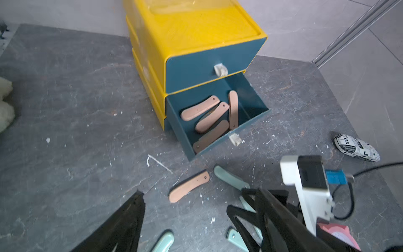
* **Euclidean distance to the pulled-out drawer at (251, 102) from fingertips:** 26.6 centimeters
